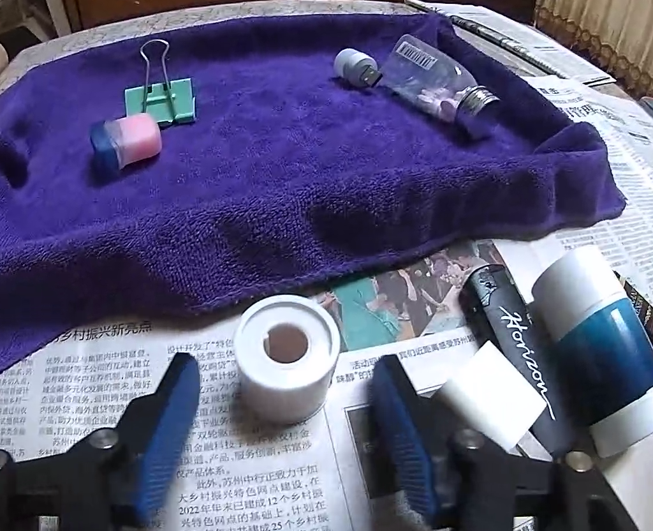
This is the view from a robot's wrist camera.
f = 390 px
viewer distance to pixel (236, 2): 1607 mm.
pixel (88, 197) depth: 163 mm.
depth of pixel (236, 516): 95 mm.
